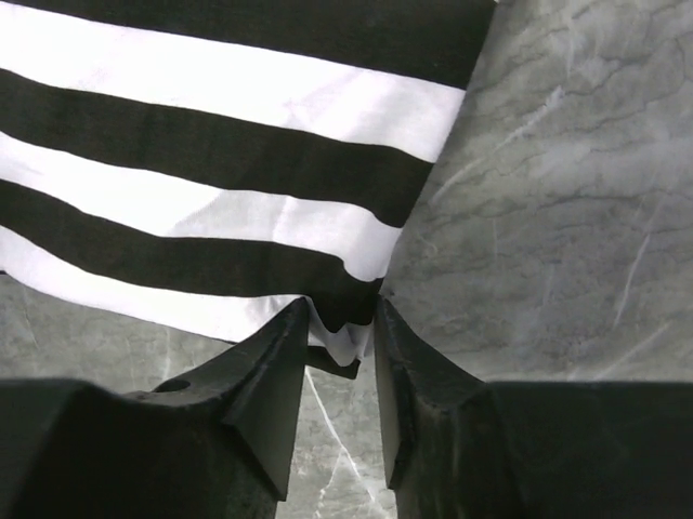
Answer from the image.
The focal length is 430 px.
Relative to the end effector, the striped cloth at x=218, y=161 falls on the left.
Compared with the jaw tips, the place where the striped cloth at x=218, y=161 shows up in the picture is higher.
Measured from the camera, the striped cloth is 13 cm away.
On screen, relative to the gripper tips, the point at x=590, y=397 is lower.
